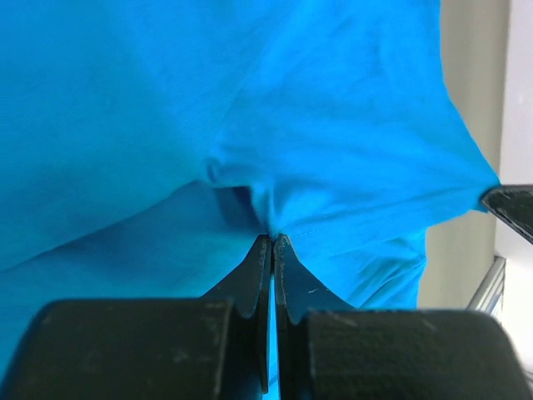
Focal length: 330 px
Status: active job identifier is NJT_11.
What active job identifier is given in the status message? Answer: The identifier is NJT_11.
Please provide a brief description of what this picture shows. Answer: The picture shows a piece of bright blue fabric pinched between the dark jaws of a gripper, with another dark tip touching the fabric's edge at the right.
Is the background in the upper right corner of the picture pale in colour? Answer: Yes, the background in the upper right corner is pale.
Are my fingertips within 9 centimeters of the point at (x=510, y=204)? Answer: No
